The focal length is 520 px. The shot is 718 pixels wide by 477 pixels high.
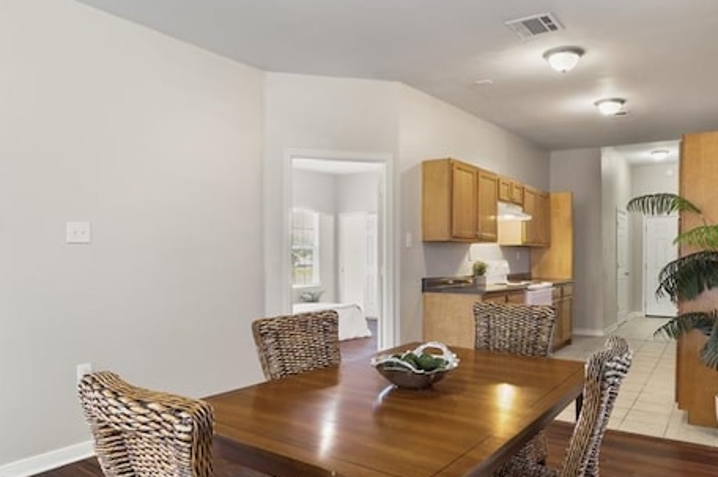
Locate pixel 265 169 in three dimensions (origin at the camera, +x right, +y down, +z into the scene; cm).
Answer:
(-76, -57, 445)

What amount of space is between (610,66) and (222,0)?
297cm

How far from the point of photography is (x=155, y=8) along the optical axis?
3.43 metres

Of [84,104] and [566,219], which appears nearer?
[84,104]

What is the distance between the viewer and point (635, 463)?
2.80 meters

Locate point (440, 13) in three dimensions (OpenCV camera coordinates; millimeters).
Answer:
(528, -1427, 3331)

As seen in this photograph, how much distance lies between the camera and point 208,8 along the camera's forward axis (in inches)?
134

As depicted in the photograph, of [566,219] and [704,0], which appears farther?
[566,219]

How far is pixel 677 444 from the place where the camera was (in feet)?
10.0

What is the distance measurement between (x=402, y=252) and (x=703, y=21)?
284cm

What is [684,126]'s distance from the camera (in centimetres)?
594

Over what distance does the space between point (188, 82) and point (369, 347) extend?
165 inches

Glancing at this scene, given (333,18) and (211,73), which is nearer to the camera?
(333,18)

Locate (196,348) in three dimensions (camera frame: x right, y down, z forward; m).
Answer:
(-1.18, 0.82, 3.89)

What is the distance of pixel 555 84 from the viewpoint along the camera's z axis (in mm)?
4608

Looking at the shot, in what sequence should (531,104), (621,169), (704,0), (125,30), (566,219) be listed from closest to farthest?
1. (704,0)
2. (125,30)
3. (531,104)
4. (566,219)
5. (621,169)

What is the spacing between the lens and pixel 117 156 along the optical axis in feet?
11.6

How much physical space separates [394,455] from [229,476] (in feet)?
6.52

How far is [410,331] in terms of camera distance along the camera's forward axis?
15.8ft

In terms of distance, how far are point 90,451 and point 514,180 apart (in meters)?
5.23

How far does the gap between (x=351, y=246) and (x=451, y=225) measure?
5.27 metres

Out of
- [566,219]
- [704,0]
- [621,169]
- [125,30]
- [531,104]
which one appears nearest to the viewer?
[704,0]

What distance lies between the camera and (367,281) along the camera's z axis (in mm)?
9726
